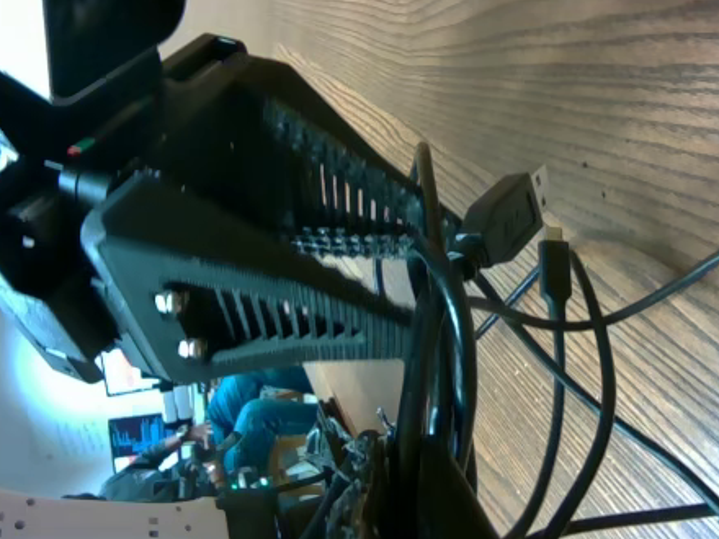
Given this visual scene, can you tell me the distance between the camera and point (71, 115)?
13.3 centimetres

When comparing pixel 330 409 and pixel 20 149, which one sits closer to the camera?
pixel 20 149

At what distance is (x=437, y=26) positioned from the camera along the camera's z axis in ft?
1.133

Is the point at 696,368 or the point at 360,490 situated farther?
the point at 696,368

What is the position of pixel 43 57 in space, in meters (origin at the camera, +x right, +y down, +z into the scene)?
(-0.059, -0.040, 0.105)

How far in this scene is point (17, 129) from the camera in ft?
0.415

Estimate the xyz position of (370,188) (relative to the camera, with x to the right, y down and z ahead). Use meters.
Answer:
(0.004, -0.024, 0.156)

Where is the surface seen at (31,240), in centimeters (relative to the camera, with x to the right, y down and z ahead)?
(-7.3, -0.6, 12.7)

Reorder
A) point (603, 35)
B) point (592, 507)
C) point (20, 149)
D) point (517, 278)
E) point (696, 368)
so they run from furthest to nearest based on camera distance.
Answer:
point (517, 278) > point (592, 507) > point (603, 35) > point (696, 368) > point (20, 149)

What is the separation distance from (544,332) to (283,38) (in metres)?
0.635

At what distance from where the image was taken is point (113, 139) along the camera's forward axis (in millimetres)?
133

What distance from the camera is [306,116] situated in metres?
0.152

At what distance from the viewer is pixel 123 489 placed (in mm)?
436

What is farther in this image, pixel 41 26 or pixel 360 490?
pixel 41 26

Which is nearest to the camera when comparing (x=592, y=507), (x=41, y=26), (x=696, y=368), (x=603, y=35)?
(x=41, y=26)

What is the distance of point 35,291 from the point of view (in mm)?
130

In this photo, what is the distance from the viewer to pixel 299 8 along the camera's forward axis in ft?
2.181

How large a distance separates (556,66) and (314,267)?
0.595 feet

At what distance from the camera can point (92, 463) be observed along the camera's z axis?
3.219 meters

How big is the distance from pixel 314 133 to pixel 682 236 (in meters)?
0.139

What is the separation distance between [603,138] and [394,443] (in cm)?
18.5

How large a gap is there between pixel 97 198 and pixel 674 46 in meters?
0.194

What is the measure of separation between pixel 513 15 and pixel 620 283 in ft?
0.496
